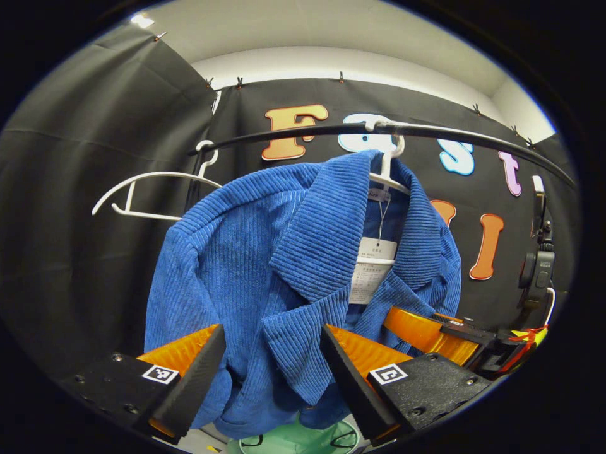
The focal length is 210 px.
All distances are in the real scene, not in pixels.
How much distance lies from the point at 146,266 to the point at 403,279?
75.3cm

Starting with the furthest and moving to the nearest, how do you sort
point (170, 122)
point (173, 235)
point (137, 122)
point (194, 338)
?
point (170, 122)
point (137, 122)
point (173, 235)
point (194, 338)

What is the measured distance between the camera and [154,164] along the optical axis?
0.55 m

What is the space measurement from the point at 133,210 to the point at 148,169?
172mm

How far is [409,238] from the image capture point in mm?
189

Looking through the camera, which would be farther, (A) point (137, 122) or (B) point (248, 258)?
(A) point (137, 122)

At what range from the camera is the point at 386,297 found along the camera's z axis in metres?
0.19

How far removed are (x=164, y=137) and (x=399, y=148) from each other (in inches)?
30.88

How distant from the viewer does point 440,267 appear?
22.9cm

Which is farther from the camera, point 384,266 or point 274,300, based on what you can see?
point 384,266

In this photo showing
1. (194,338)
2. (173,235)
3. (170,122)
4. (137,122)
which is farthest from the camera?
(170,122)

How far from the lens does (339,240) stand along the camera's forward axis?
0.14 m

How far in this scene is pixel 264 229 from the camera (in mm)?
154

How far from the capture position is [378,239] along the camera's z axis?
0.23 m

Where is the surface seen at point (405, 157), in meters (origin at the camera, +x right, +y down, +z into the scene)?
(0.393, -0.292, 0.647)

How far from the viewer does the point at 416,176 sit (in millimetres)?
632

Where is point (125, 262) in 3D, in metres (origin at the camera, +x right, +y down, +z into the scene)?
(-0.564, 0.130, 0.452)

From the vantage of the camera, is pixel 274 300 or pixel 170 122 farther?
pixel 170 122

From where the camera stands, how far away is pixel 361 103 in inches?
27.46

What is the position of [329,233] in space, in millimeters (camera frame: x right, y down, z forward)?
(19, 5, 143)

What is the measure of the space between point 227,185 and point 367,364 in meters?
0.17

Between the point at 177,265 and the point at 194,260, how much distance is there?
1.5cm

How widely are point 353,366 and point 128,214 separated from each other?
1.099 feet
